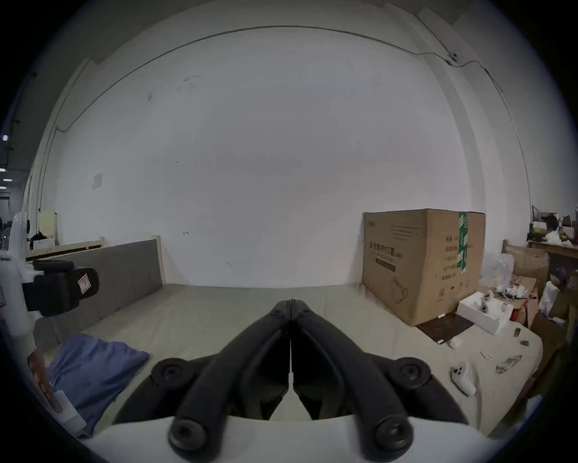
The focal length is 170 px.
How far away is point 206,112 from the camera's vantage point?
3.385ft

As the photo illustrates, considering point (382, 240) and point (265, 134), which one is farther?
point (265, 134)

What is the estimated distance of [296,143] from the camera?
106.0 cm

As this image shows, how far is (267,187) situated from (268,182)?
0.04 meters

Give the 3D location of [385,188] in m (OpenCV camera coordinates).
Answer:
(0.689, -0.309, 1.076)

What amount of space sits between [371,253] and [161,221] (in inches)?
60.00

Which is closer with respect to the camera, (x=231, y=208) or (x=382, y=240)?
(x=382, y=240)

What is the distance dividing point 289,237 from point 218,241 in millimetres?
487

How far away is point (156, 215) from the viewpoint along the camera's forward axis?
1.08 m

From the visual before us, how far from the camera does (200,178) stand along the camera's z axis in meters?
1.07

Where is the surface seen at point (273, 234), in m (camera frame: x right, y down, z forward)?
(-0.100, 0.021, 1.102)

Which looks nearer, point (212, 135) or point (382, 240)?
point (382, 240)

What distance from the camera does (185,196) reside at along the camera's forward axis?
107.7cm

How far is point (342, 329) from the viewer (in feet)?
1.98

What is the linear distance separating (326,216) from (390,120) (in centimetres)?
98.0

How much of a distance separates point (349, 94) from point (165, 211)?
5.562 feet

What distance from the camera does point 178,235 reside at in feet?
3.59

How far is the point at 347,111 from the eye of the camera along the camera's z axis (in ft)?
3.38

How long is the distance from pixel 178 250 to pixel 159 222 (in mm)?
291

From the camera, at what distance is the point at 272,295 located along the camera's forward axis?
98.6 cm

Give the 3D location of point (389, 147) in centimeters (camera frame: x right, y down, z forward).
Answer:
(76.4, -63.6, 104.6)
